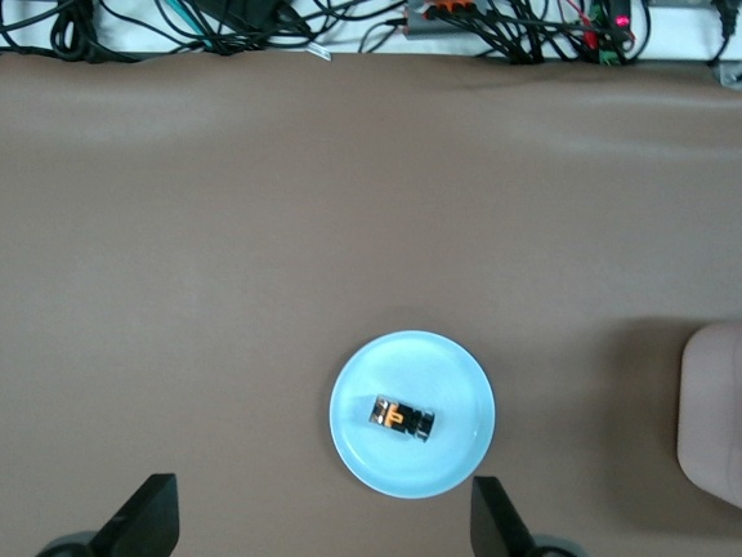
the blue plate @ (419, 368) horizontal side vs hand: Right
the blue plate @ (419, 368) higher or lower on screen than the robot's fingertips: Higher
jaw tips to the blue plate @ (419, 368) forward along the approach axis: 40.6 cm
